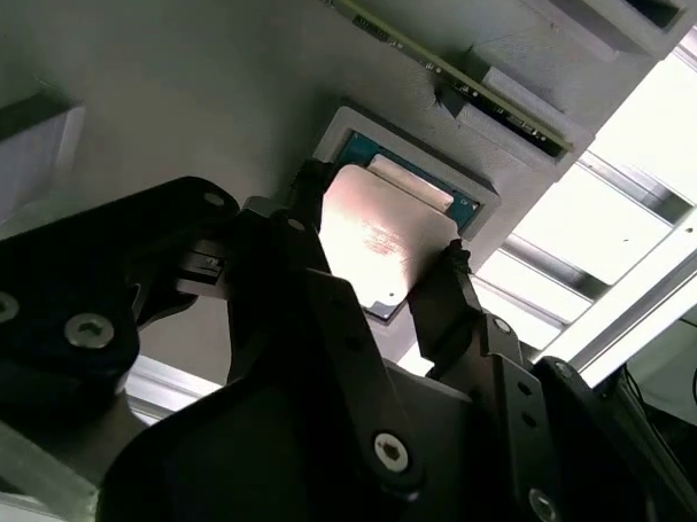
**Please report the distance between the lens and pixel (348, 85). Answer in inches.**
Approximately 5.3 in

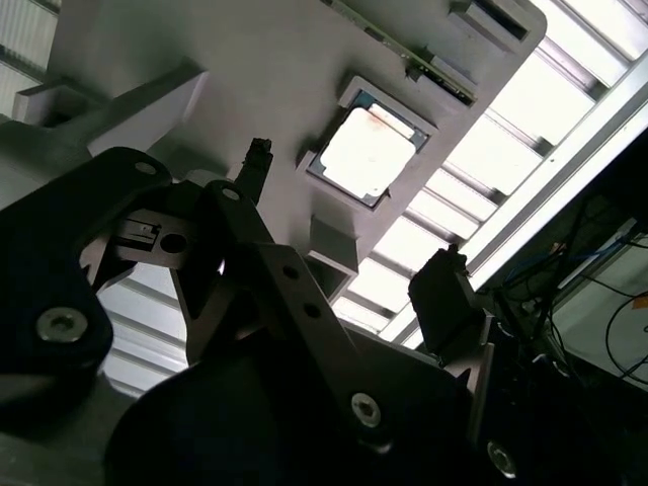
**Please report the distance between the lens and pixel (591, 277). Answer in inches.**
Approximately 45.6 in

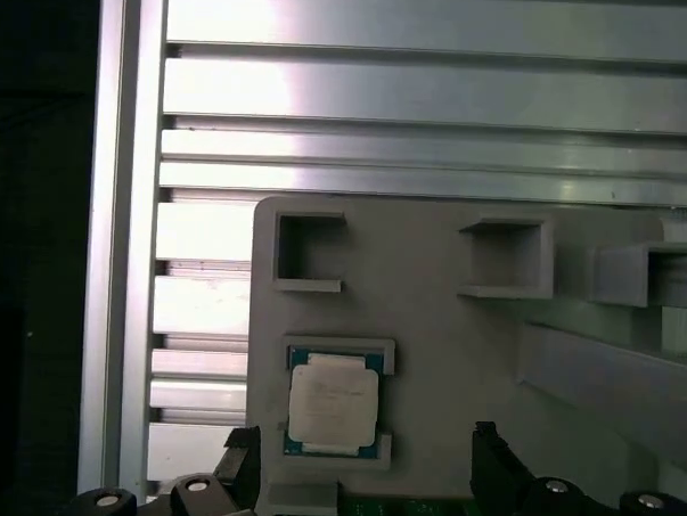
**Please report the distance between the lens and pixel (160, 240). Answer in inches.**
Approximately 9.6 in

